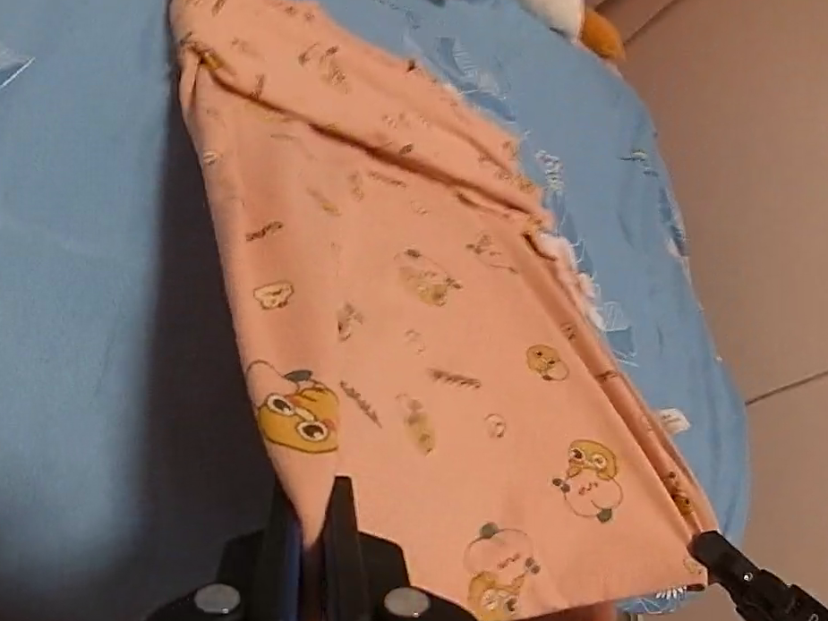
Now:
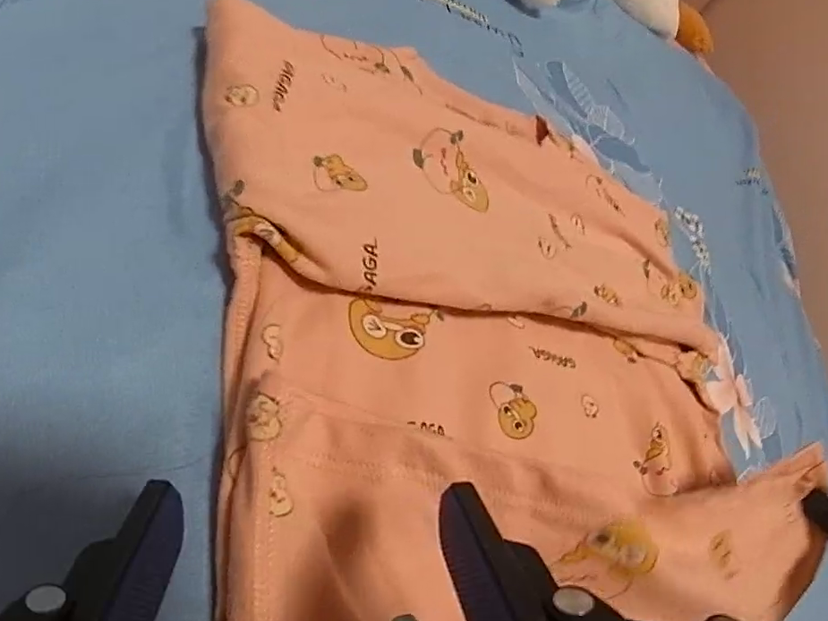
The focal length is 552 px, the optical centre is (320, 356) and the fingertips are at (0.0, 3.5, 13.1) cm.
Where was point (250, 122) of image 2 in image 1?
[196, 13]
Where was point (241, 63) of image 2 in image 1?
out of view
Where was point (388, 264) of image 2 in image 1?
[271, 88]
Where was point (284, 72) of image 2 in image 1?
out of view
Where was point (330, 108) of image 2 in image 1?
[247, 19]
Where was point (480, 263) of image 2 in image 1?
[331, 107]
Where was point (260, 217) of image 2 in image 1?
[199, 44]
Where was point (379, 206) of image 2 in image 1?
[269, 67]
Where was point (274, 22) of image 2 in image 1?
out of view
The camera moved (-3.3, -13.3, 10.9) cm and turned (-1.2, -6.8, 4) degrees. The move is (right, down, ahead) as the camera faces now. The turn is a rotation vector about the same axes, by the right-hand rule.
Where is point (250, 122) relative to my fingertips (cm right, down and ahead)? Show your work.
Same point in image 1: (196, 13)
Lens distortion: too large to triangulate
Depth by eye ~ 19.6 cm
Right of the camera ~ -2.7 cm
Down from the camera ~ -9.0 cm
Offset = (right, down, depth) - fingertips = (-2.7, -9.0, 19.6) - (0.0, 3.5, 13.1) = (-2.7, -12.5, 6.5) cm
Would the fingertips close on that exact spot? no
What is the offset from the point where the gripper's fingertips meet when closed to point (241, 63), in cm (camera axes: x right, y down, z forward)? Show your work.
Same point in image 1: out of view, so can't triangulate
Depth by eye ~ 20.3 cm
Right of the camera ~ -3.3 cm
Down from the camera ~ -12.1 cm
Offset = (right, down, depth) - fingertips = (-3.3, -12.1, 20.3) - (0.0, 3.5, 13.1) = (-3.3, -15.6, 7.2) cm
Would the fingertips close on that exact spot? no
